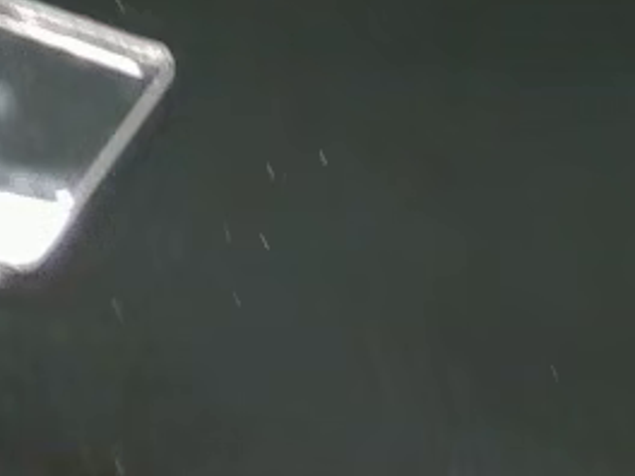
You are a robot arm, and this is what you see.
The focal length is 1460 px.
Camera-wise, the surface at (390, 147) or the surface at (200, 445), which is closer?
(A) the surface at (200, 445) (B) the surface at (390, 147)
(A) the surface at (200, 445)
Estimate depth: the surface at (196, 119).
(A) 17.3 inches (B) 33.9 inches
(A) 17.3 inches
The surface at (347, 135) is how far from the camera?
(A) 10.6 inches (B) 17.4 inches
(B) 17.4 inches
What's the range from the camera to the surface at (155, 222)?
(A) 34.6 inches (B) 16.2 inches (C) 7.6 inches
(B) 16.2 inches
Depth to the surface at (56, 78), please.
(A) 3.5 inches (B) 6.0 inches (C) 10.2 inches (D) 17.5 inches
(D) 17.5 inches
